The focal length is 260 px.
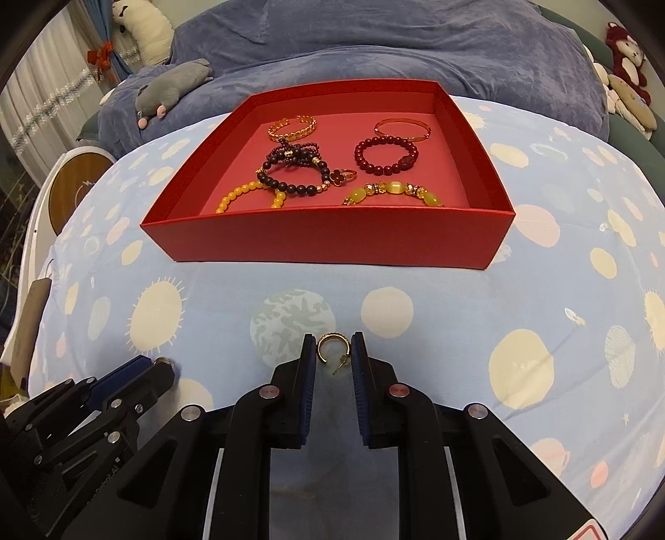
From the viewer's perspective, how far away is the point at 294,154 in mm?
216

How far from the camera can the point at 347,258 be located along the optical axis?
0.511 feet

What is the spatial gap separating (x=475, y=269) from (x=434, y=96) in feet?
0.776

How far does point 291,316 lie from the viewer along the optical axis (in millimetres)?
150

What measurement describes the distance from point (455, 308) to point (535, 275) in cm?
6.9

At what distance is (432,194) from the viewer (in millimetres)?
172

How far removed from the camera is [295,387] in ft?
0.263

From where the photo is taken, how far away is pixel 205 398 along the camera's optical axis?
12.9 centimetres

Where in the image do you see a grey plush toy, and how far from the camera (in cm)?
(174, 87), 70.8 cm

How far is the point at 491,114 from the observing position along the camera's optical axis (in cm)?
26.1

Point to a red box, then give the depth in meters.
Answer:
[324, 236], 0.139 meters

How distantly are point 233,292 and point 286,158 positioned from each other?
5.30 inches

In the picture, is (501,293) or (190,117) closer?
(501,293)

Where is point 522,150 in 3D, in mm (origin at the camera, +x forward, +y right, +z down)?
(208, 215, -147)

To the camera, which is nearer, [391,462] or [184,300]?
[391,462]

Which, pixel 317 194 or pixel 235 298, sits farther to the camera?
pixel 317 194

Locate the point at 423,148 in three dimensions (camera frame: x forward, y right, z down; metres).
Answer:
(0.219, 0.088, -0.129)

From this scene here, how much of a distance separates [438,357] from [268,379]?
0.304 ft

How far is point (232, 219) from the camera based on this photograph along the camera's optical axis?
13.5 cm
